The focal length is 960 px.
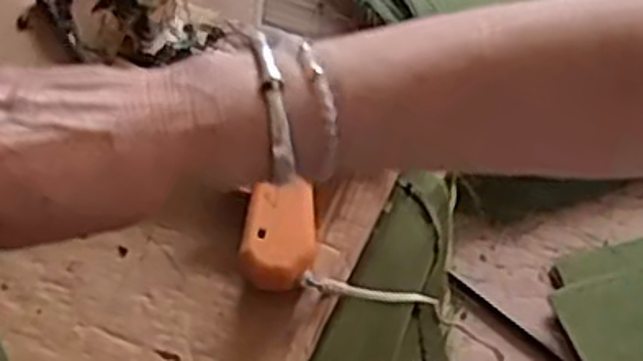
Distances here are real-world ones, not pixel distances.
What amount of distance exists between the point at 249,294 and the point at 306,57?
302 millimetres

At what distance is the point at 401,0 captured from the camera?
117.8 cm

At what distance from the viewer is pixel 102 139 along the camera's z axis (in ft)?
1.07

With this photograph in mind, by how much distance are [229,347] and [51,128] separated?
0.32 meters

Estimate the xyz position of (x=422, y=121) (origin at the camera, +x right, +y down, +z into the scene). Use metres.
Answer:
(0.039, -0.022, 0.363)

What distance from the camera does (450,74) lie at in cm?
35.6

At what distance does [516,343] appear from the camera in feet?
3.12

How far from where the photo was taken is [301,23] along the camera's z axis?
124.4 centimetres

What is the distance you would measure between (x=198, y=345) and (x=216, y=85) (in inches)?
11.84

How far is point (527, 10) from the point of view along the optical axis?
0.37 m

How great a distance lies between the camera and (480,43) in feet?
1.17

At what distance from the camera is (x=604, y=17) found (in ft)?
1.19

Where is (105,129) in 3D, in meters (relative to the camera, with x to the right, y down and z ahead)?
(-0.072, -0.017, 0.326)

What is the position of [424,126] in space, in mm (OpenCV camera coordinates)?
(39, -21, 365)

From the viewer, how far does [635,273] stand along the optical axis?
3.236 feet
